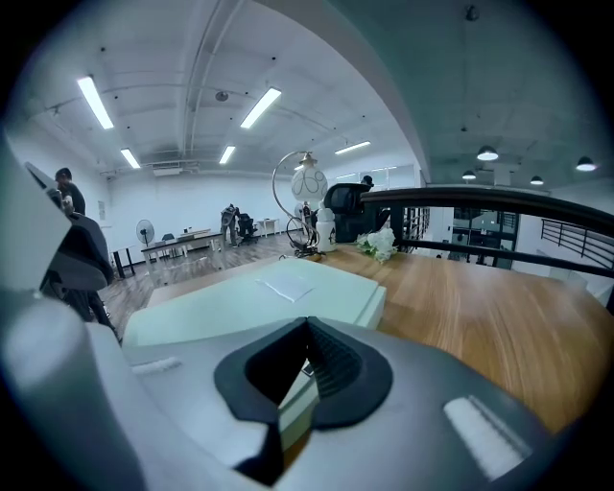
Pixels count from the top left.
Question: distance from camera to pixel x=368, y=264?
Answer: It's about 44.7 cm away.

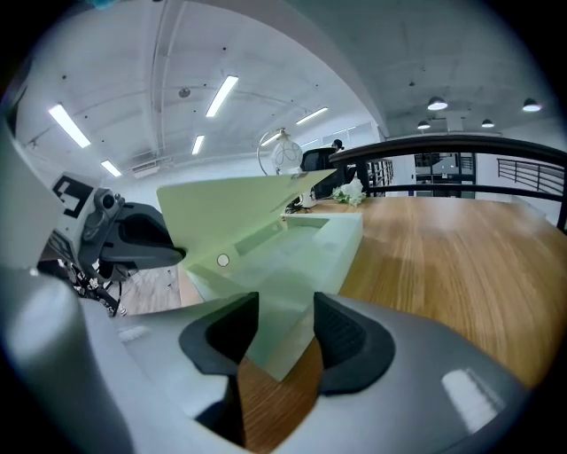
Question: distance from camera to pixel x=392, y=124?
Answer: It's about 344.6 cm away.

